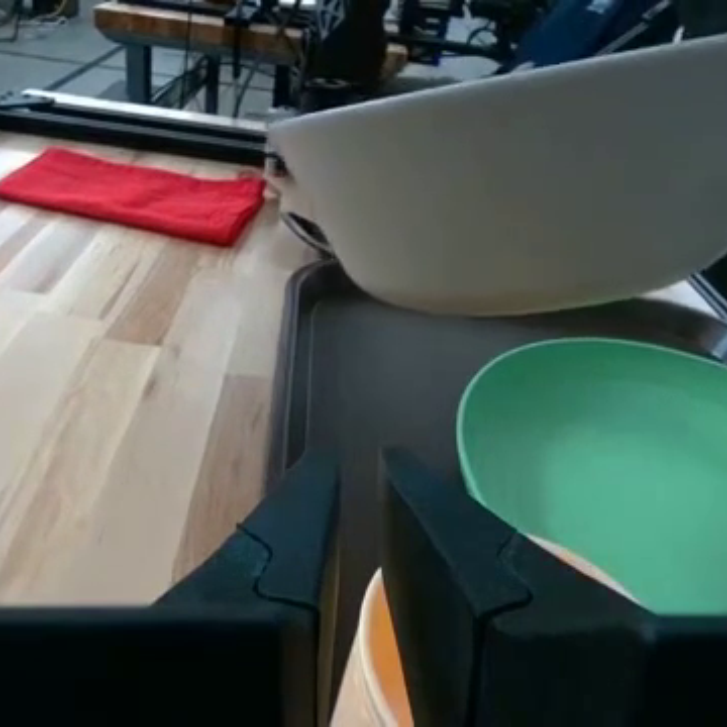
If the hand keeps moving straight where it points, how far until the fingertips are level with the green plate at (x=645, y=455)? about 9.8 inches
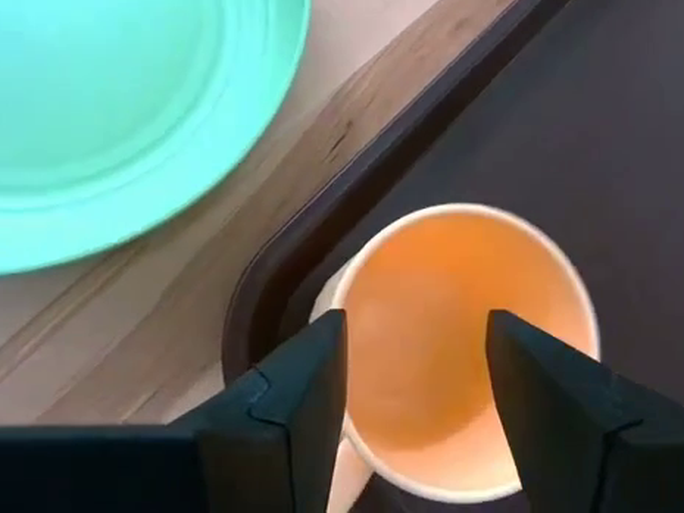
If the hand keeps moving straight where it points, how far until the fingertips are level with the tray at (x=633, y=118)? about 8.1 inches
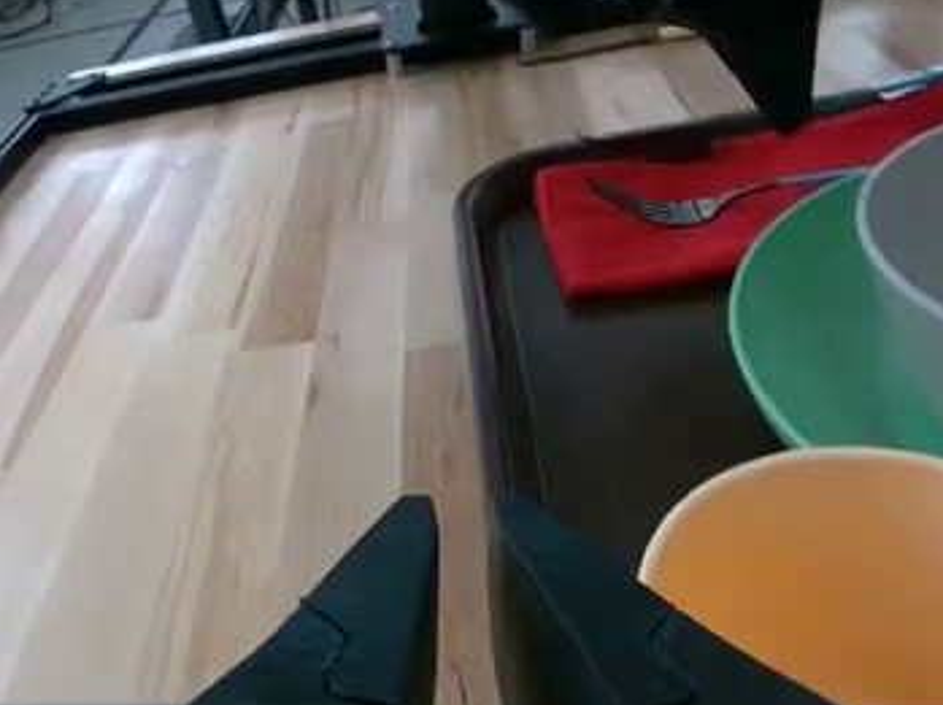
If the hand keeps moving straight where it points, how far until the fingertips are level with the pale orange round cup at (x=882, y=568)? about 2.6 inches
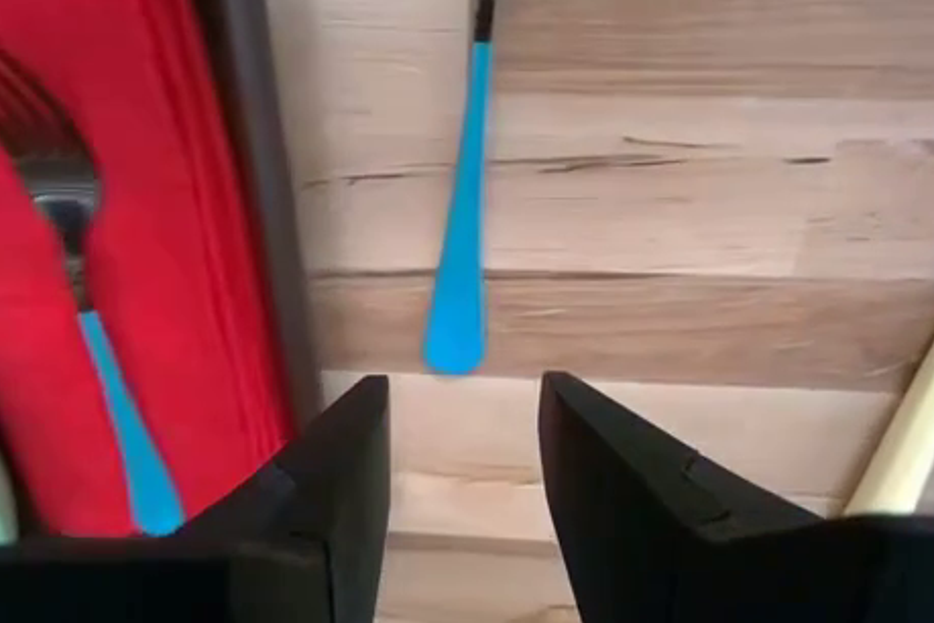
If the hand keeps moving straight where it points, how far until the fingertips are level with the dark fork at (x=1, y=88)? about 3.9 inches
